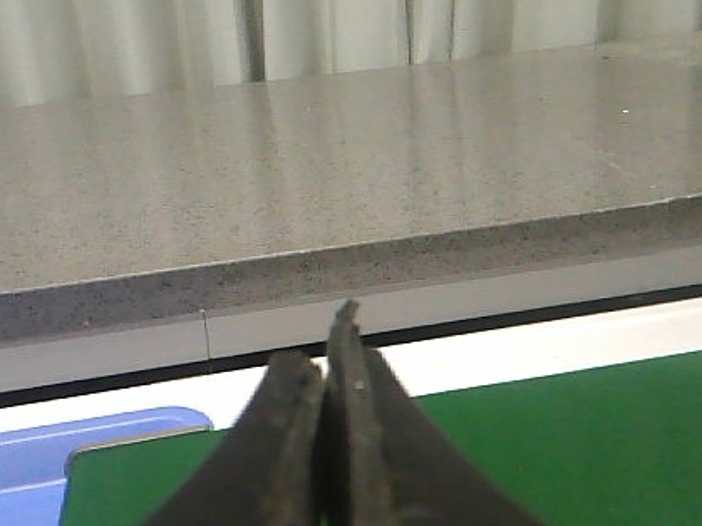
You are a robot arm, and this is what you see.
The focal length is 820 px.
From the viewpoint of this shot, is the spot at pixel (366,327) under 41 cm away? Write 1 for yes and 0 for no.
0
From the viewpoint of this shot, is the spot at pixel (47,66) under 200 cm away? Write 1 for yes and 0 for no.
1
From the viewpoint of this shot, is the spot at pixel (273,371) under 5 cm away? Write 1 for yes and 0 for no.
0
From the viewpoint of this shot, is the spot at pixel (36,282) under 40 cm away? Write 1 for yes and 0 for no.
0
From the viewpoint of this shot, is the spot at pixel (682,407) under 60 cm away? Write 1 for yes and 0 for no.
1
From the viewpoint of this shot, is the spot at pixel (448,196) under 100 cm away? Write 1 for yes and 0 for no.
1
